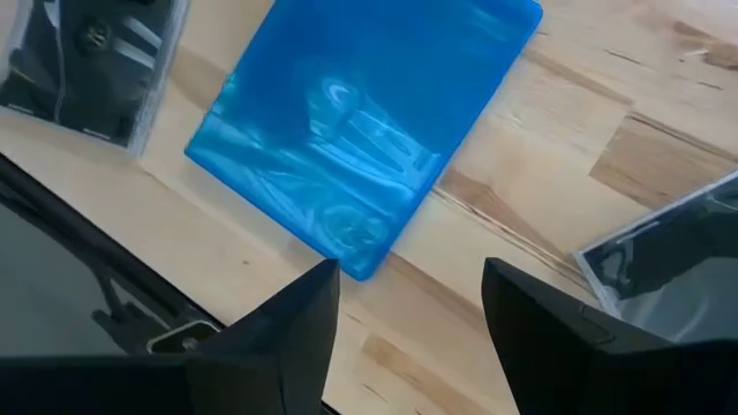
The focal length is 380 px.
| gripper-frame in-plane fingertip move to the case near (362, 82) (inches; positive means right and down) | [-0.7, -1.9] |
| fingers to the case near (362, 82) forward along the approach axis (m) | 0.129 |
